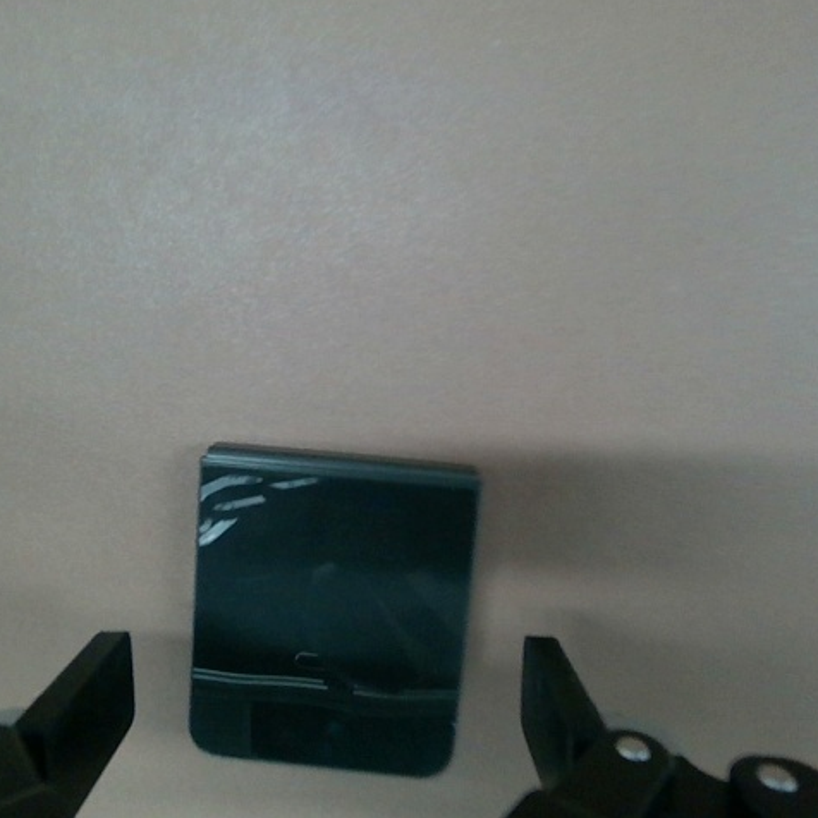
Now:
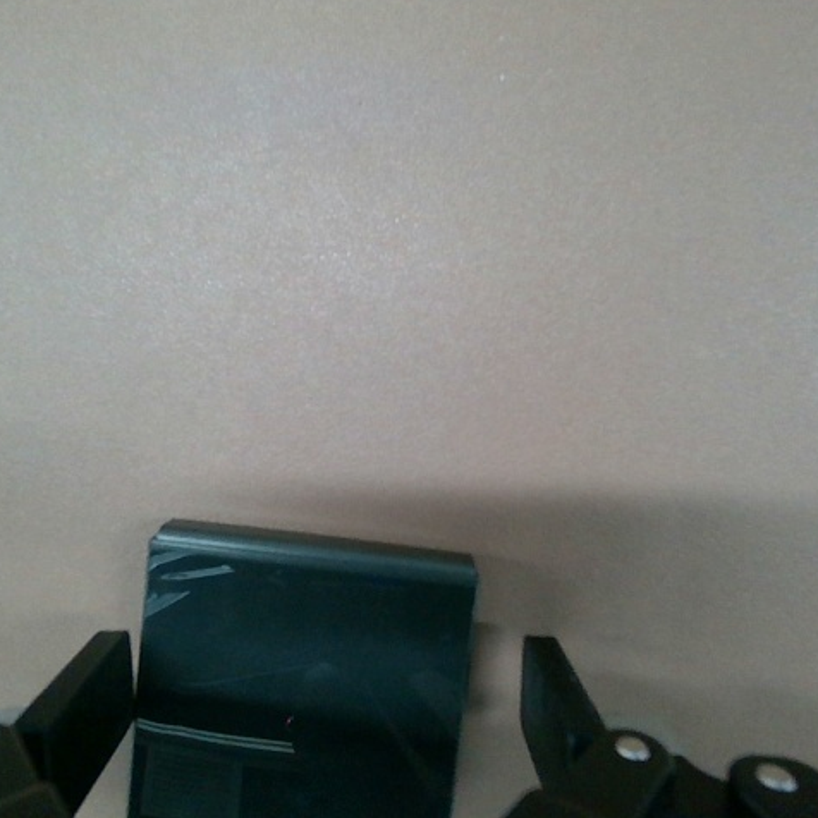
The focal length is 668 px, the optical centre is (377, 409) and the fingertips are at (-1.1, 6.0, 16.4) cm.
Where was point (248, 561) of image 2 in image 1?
[286, 473]
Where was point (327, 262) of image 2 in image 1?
[344, 213]
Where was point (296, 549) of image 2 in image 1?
[327, 463]
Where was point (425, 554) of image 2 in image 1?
[436, 466]
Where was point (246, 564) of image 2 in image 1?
[284, 476]
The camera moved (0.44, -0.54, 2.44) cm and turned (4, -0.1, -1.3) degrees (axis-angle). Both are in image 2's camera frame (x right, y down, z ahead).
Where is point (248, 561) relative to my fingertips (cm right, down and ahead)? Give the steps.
Match in image 1: (286, 473)
Lens distortion: small
With the camera's turn undone = (286, 473) rotated by (-4, 0.1, 1.3) degrees = (284, 518)
Disparity in y = 518 - 561 = -43 px
Pixels from centre = 518 - 409 = 109 px
Depth = (focal length * move down - pixels from centre * move ahead) / disparity = (668 * (-0.54) - 109 * 2.44) / (-43) = (-360.72 - 265.96) / (-43) = -626.68 / (-43) = 14.6 cm
Right of the camera = (x - centre x) * depth / focal length = (248 - 377) * 14.6 / 668 = -2.8 cm
Down from the camera = (y - centre y) * depth / focal length = (561 - 409) * 14.6 / 668 = 3.3 cm
Offset = (right, down, depth) - fingertips = (-2.8, 3.3, 14.6) - (-1.1, 6.0, 16.4) = (-1.7, -2.7, -1.8) cm
If I closed now, would that point be between the fingertips? no
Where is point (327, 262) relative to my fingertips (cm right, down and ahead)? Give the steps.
Match in image 1: (344, 213)
Lens distortion: small
With the camera's turn undone = (344, 213) rotated by (-4, 0.1, 1.3) degrees = (350, 262)
Disparity in x = 350 - 327 = 23 px
Pixels from centre = 350 - 377 = -27 px
Depth = (focal length * move right - pixels from centre * move ahead) / disparity = (668 * 0.44 - (-27) * 2.44) / 23 = (293.92 - (-65.88)) / 23 = 359.8 / 23 = 15.6 cm
Right of the camera = (x - centre x) * depth / focal length = (327 - 377) * 15.6 / 668 = -1.2 cm
Down from the camera = (y - centre y) * depth / focal length = (262 - 409) * 15.6 / 668 = -3.4 cm
Offset = (right, down, depth) - fingertips = (-1.2, -3.4, 15.6) - (-1.1, 6.0, 16.4) = (-0.1, -9.4, -0.8) cm
If I closed now, would that point be between the fingertips? no
